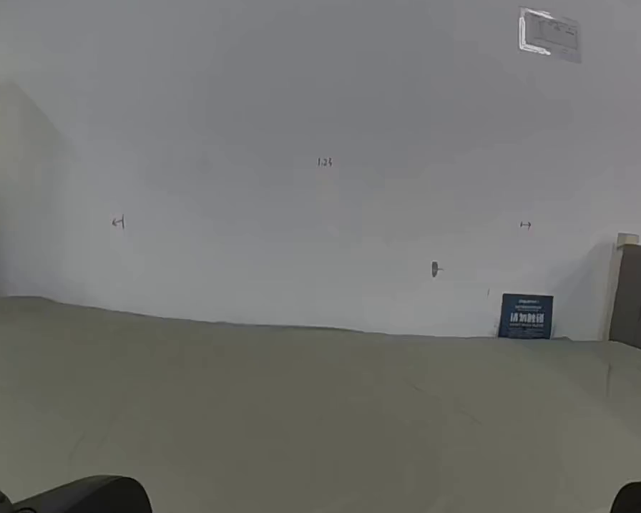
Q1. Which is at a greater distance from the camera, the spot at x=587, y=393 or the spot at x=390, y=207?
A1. The spot at x=390, y=207.

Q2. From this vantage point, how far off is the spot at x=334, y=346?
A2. 101.1 cm.

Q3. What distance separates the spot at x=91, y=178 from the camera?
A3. 127.4 cm.

